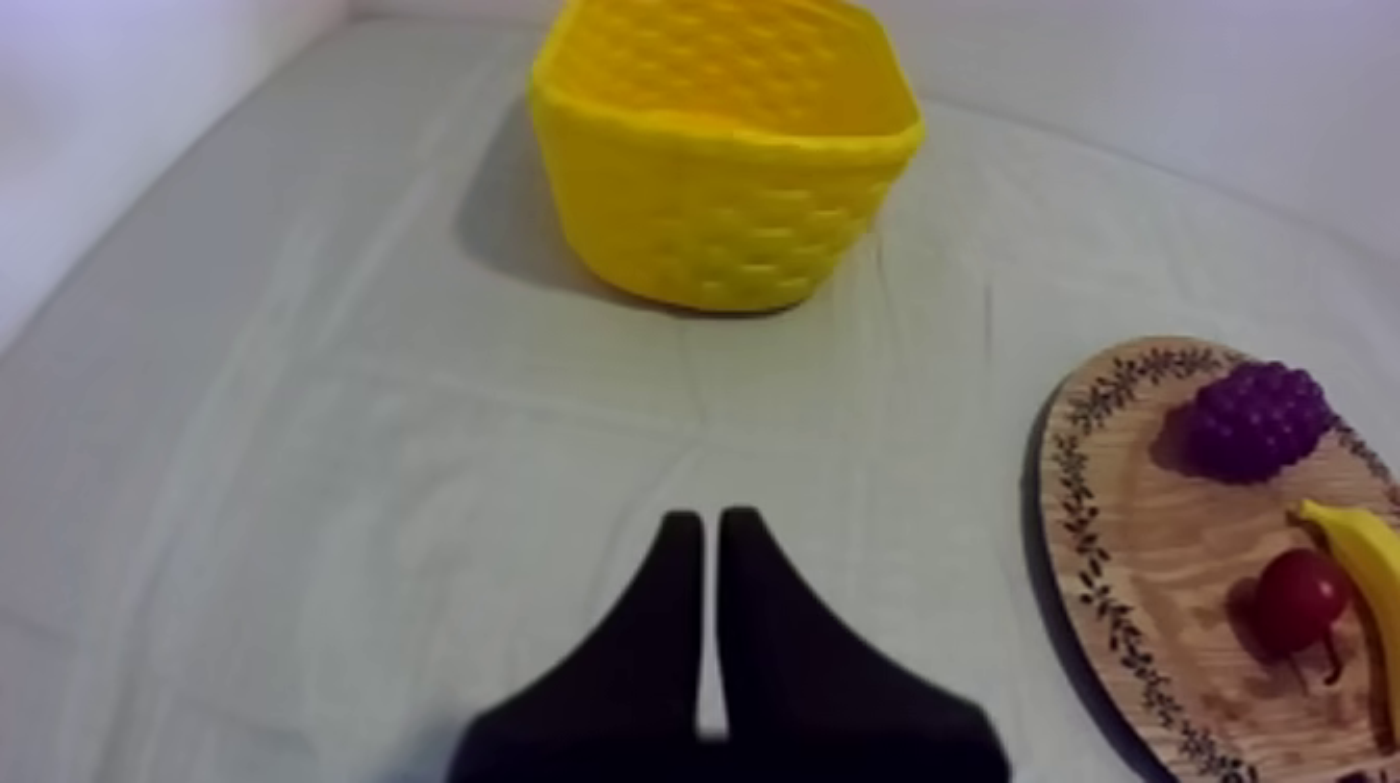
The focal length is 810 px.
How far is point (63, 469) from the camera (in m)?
0.304
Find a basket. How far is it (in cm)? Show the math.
Location: (719, 211)
Edges: (542, 156), (913, 156)
Span in pixels = 913 - 542 = 371 px
Real span ≈ 17.5 cm
Distance = focal length × real span / span in pixels = 810 × 17.5 / 371 = 38.2 cm
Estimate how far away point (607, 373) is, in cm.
39.2
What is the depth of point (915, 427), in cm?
39.2
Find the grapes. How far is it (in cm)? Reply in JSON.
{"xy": [1255, 423], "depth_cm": 35.5}
